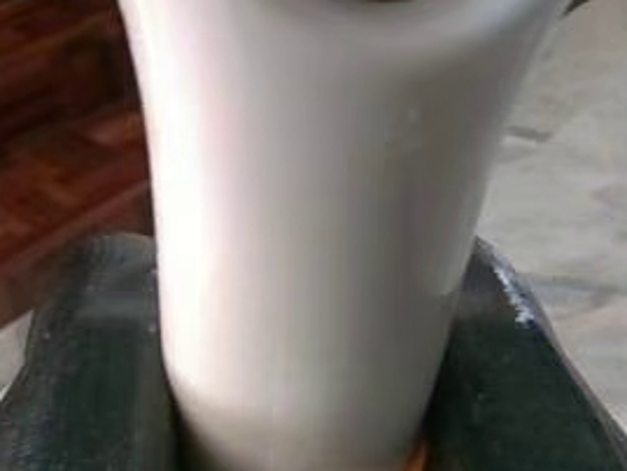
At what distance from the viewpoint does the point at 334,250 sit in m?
0.058

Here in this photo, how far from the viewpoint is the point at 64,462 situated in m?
0.060

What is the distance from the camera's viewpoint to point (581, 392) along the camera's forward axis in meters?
0.069

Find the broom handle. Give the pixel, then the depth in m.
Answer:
(301, 243), 0.058 m

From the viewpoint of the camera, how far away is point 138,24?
0.058 metres

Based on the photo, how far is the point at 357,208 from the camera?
5.7 cm

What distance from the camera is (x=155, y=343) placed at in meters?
0.070

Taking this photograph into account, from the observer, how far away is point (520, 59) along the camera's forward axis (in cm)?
6.1

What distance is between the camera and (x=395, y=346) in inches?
2.50
